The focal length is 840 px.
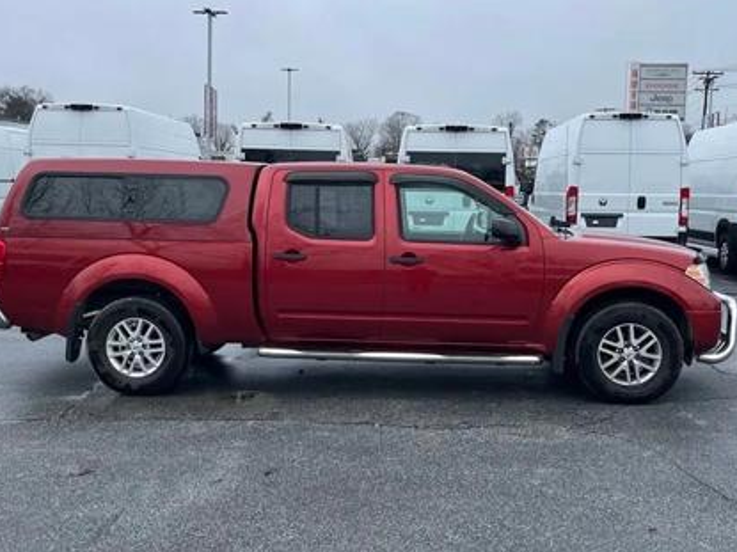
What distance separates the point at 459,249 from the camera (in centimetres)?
628

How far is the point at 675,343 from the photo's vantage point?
6.26 meters

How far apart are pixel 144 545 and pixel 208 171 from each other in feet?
11.0

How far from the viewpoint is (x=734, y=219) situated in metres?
14.8

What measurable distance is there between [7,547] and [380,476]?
1957 mm

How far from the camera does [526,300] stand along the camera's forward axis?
6.27 m

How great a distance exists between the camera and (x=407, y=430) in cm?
562

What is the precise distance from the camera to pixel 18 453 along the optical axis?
5144 mm

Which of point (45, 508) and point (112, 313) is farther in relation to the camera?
point (112, 313)

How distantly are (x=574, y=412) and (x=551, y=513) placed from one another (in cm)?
193

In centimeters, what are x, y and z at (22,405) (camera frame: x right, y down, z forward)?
(-259, 97, 625)

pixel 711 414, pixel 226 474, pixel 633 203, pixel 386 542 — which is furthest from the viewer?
pixel 633 203

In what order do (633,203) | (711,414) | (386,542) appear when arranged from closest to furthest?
(386,542) → (711,414) → (633,203)

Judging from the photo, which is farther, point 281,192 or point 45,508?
point 281,192

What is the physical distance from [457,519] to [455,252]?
2508 millimetres

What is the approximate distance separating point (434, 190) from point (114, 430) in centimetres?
288

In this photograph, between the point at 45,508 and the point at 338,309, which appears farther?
the point at 338,309

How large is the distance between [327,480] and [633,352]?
9.06ft

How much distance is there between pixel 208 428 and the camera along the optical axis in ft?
18.5

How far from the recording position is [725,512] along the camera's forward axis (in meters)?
4.31

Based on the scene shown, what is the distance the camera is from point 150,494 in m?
4.50

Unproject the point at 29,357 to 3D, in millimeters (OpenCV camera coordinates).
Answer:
(-3272, 788, 8062)

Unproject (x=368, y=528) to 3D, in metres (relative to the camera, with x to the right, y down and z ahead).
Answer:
(0.00, 1.23, 4.09)
